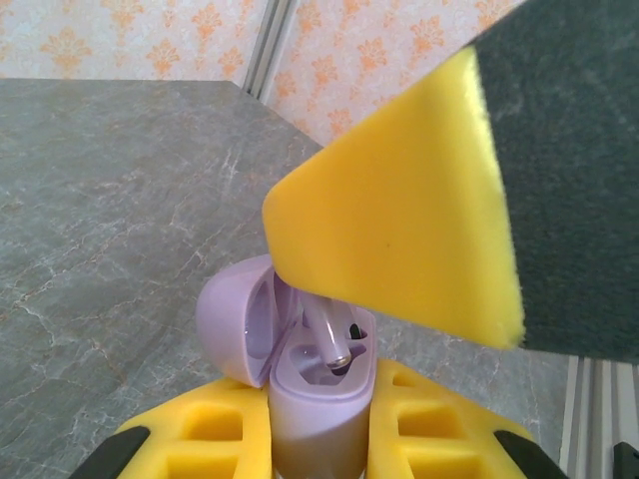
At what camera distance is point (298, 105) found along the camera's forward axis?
2.485 ft

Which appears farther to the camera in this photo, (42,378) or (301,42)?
(301,42)

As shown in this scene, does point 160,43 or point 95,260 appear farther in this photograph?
point 160,43

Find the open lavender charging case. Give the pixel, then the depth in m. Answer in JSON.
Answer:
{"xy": [311, 394], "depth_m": 0.067}

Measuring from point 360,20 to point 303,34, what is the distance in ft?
0.39

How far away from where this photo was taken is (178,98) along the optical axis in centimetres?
60.1

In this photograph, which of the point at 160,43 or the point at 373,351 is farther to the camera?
the point at 160,43

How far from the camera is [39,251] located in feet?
0.99

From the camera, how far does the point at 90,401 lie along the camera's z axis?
0.24 m

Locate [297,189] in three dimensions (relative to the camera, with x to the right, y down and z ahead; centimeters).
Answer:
(-0.3, -0.8, 5.9)

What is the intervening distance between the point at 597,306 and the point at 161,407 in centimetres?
6.7

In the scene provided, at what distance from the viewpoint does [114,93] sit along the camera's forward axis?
53.4 centimetres

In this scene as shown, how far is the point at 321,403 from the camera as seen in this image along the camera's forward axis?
66 mm

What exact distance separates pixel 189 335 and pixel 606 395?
0.48 metres

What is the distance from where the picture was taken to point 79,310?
0.28m

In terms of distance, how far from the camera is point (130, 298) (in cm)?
30.1

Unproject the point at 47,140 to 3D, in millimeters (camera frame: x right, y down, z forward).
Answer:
(-278, -104, 405)

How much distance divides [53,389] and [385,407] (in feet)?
0.80
